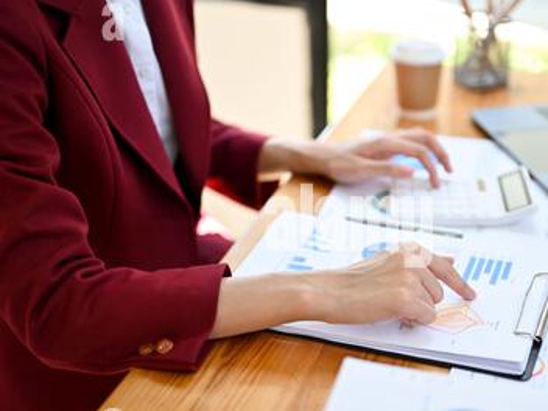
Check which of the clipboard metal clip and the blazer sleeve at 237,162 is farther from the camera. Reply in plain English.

My answer is the blazer sleeve.

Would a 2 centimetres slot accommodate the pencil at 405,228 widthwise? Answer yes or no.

Yes.

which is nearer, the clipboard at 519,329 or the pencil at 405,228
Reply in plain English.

The nearer one is the clipboard.

